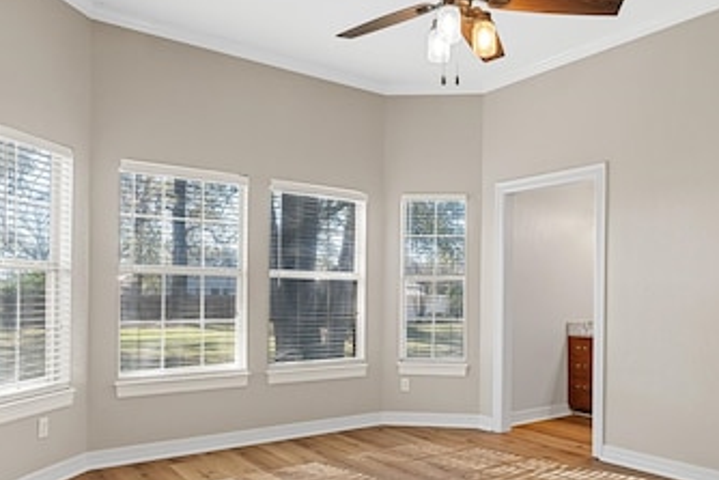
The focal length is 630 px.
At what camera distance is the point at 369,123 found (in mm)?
5949

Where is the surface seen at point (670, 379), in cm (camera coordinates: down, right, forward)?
(96, 215, 409)

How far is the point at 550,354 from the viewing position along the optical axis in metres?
6.06

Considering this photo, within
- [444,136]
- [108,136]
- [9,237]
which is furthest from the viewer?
[444,136]

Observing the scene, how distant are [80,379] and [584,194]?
4.89m

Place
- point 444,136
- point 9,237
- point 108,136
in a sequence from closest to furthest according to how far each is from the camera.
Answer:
point 9,237, point 108,136, point 444,136

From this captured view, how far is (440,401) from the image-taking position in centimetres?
571

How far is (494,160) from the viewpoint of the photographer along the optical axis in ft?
18.5

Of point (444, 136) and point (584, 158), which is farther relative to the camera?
point (444, 136)

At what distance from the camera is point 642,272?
14.3 ft

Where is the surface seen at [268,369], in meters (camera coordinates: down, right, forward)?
(1.08, -0.73, 5.28)

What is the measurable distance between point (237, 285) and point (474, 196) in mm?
2236

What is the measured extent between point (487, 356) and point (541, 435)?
2.75ft

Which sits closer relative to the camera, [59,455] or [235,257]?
[59,455]

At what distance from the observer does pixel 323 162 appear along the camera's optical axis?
5668 mm

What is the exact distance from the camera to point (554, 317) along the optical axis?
6.10 meters

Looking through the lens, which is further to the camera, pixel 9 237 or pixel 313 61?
pixel 313 61

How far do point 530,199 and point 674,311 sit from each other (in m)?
2.11

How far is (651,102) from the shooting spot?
14.3 feet

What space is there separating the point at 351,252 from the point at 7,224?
2.73m

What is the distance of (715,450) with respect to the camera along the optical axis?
3.76 meters

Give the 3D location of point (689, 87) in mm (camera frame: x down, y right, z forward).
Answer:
(-1022, 2231, 4127)

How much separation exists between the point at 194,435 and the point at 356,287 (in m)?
1.87
